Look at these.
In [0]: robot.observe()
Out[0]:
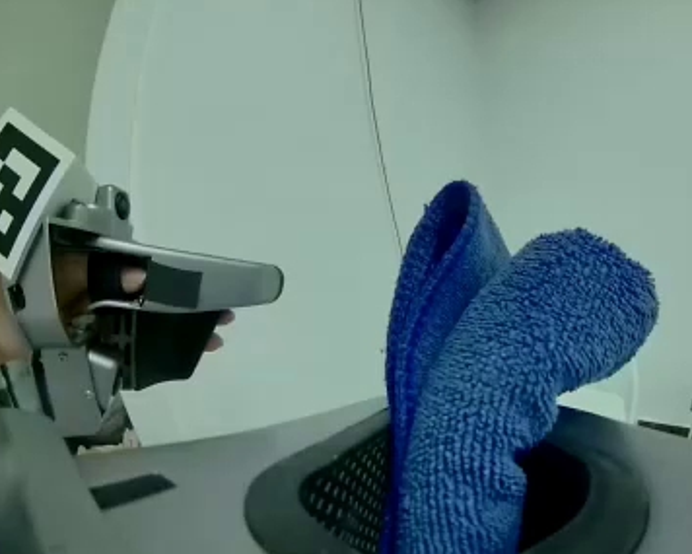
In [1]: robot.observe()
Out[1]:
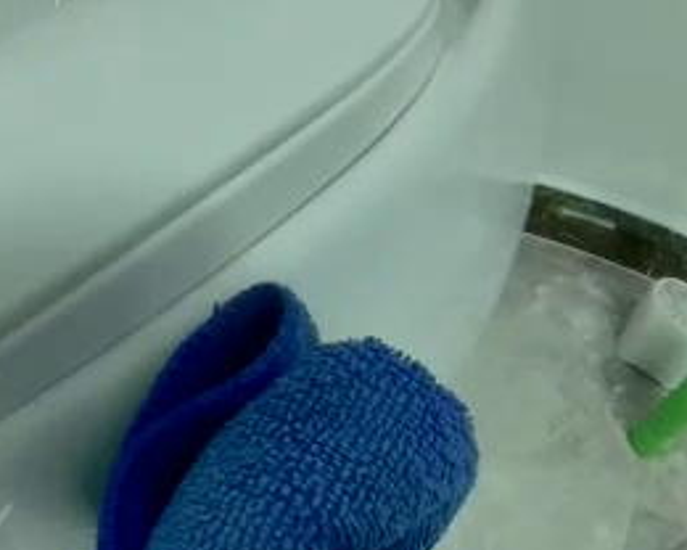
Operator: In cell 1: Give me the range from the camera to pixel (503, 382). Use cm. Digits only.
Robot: 55.6
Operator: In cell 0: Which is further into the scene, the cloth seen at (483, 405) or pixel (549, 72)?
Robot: pixel (549, 72)
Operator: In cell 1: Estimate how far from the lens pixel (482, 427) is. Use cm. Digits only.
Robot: 50.8
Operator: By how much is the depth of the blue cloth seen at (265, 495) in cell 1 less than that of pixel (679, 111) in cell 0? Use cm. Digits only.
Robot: 50.9
